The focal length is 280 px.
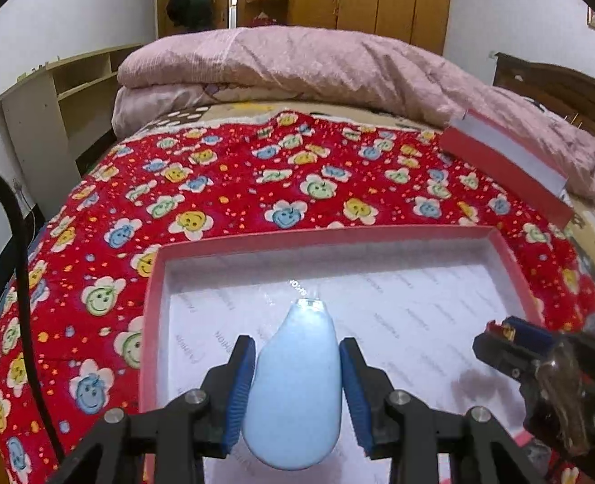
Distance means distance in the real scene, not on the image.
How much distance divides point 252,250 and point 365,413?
0.433 ft

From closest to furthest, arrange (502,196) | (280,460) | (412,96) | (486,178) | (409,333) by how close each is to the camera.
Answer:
(280,460) < (409,333) < (502,196) < (486,178) < (412,96)

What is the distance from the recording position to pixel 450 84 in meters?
0.605

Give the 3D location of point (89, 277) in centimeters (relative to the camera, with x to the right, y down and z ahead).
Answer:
(-17.3, 2.4, 18.2)

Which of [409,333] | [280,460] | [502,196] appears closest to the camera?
[280,460]

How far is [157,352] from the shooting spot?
0.136 meters

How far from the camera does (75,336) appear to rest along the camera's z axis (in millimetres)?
147

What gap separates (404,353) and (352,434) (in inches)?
2.52

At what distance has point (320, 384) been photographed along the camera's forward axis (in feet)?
0.321

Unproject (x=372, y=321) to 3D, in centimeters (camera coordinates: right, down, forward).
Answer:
(5.1, 5.4, 17.9)

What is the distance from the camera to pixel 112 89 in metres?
1.371

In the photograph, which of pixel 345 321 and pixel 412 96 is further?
pixel 412 96

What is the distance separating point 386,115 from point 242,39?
0.440 meters

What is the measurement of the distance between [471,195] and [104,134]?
217.3 centimetres

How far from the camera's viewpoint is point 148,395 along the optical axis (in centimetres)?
11.2

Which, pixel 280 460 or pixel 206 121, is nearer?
pixel 280 460

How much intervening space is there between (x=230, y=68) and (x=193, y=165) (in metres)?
0.397

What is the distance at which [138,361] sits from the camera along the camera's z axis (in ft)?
0.480

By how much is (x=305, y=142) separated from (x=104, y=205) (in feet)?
0.911

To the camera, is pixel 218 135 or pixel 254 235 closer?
pixel 254 235

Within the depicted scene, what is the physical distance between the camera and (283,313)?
0.177m

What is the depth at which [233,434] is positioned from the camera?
6.9 centimetres

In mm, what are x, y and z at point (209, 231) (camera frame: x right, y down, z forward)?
(-75, -10, 231)
